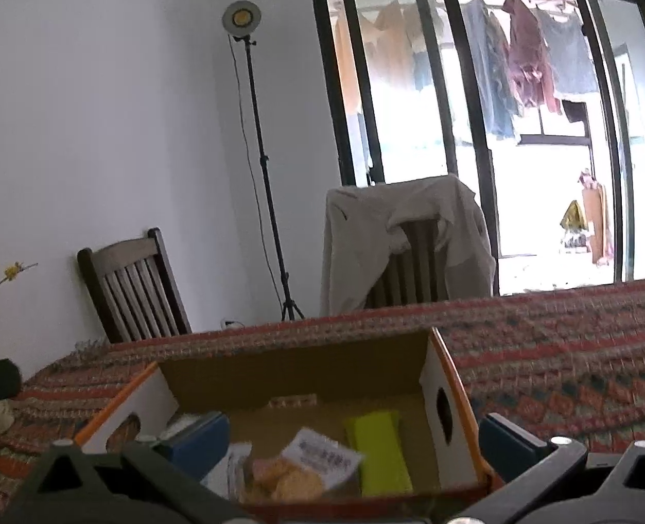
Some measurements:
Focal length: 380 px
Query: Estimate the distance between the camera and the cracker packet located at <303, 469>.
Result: It's 9.6 inches away.
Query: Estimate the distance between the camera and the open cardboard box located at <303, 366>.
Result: It's 15.8 inches away.
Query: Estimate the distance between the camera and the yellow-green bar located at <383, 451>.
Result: It's 10.7 inches away.
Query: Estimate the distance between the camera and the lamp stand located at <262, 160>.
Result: It's 68.1 inches away.
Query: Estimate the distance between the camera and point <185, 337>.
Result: It's 28.4 inches away.
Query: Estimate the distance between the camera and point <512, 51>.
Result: It's 87.2 inches away.
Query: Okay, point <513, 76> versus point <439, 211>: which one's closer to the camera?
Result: Point <439, 211> is nearer.
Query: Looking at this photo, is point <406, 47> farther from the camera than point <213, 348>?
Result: yes
